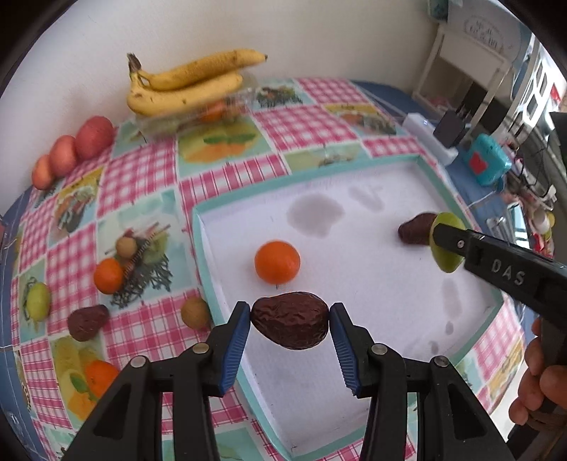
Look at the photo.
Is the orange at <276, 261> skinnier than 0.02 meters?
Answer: No
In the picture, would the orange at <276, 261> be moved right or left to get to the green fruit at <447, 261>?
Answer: Right
